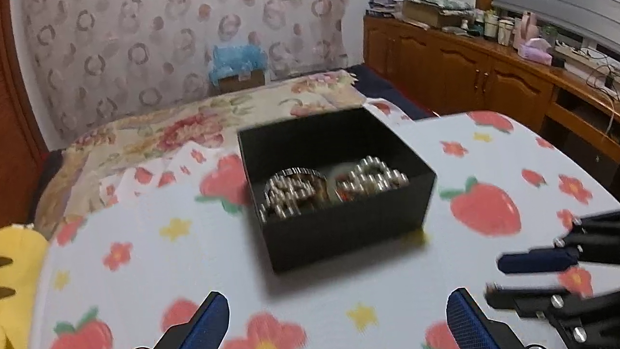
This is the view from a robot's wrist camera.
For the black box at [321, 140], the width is 149 mm.
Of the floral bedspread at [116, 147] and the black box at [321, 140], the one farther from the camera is the floral bedspread.
